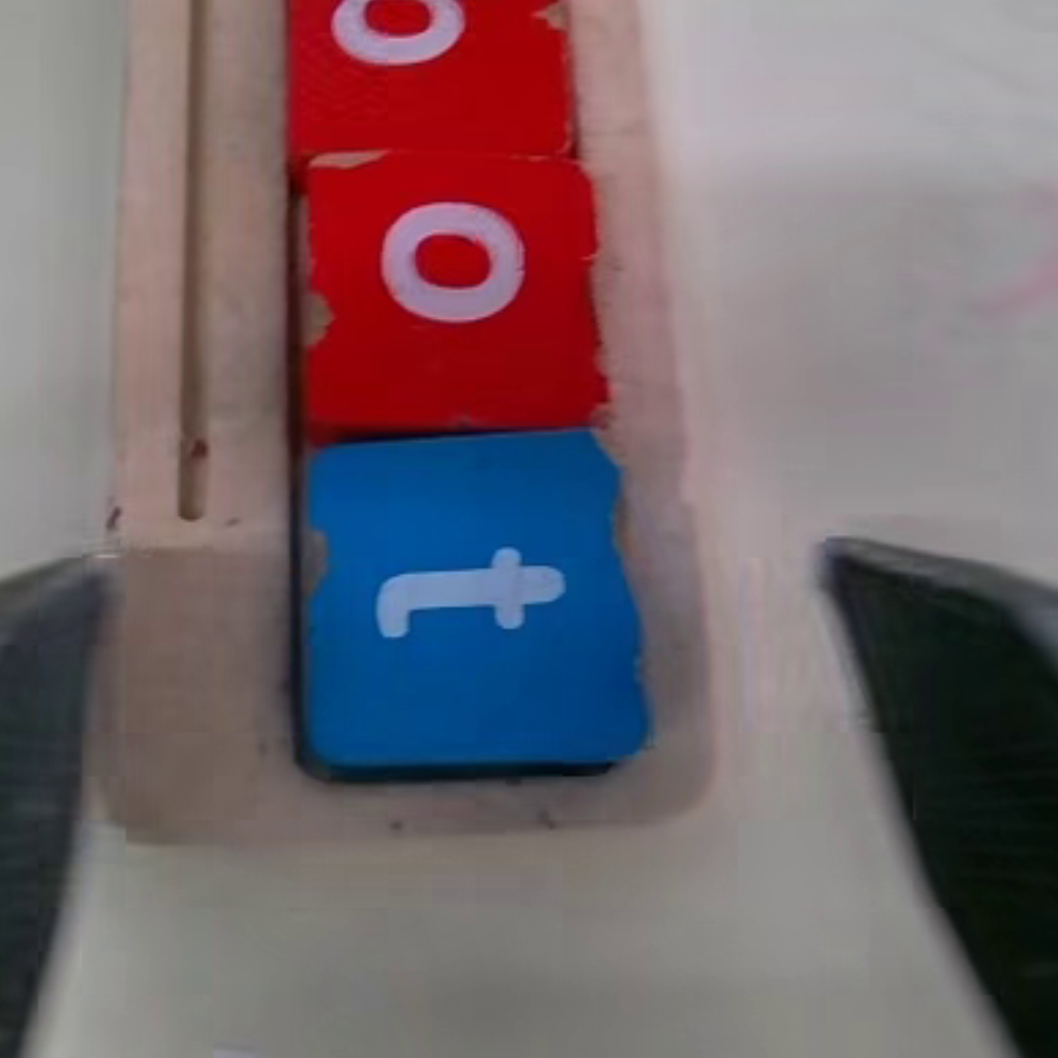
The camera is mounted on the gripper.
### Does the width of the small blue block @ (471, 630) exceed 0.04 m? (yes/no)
no

